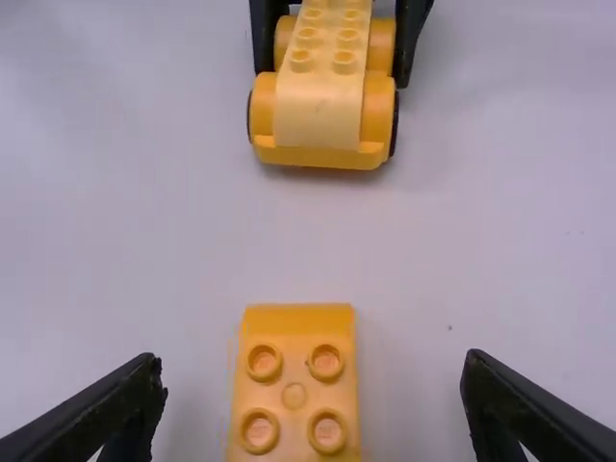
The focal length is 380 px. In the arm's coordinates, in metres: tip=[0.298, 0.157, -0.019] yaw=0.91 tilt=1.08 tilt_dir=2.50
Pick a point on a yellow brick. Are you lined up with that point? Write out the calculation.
Yellow brick: at (294, 397)
Spot straight below the gripper: (311, 373)
Error right in the image ≈ -0.004 m
Error up in the image ≈ -0.004 m
Image right, in the arm's axes = (cos(yaw), sin(yaw)) = (cos(0.91), sin(0.91)) = (0.614, 0.790)
Image up, in the arm's axes = (-sin(yaw), cos(yaw)) = (-0.790, 0.614)
Move = error right * image right + error up * image up = -0.004 * (0.614, 0.790) + (-0.004) * (-0.790, 0.614) = (0.001, -0.006) m
Goal = tip + move = (0.298, 0.157) + (0.001, -0.006) = (0.299, 0.151) m
Length of the move = sqrt(0.001^2 + (-0.006)^2) = 0.006 m
Lined up (within 0.02 m)? 0.006 < 0.02, so yes
